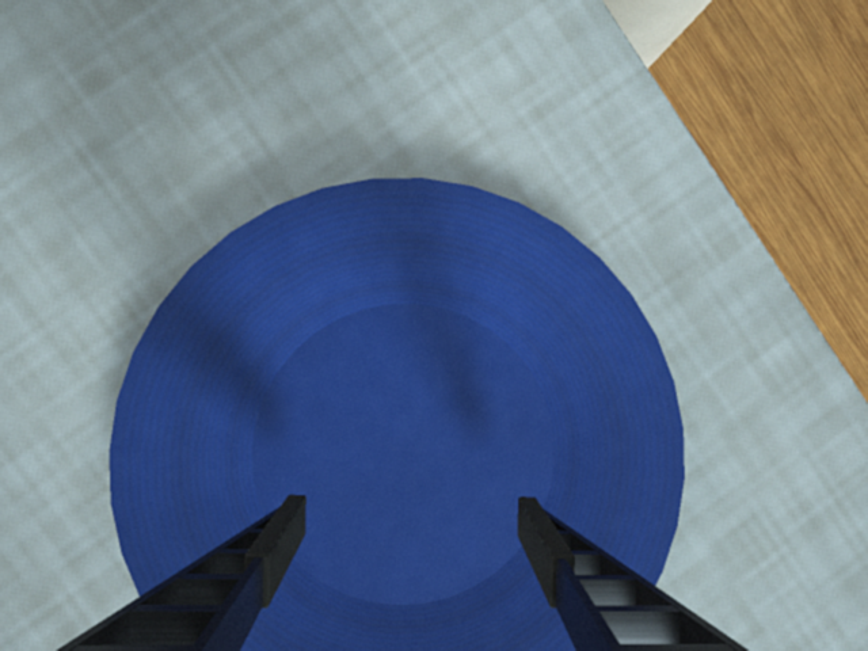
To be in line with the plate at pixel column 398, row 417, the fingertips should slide 0.5 centimetres left.
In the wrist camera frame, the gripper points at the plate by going up.
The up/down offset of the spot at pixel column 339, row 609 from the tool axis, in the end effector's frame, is 4.0 centimetres down.
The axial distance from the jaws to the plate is 2.3 centimetres.
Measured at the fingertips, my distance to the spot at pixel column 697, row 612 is 11.7 centimetres.
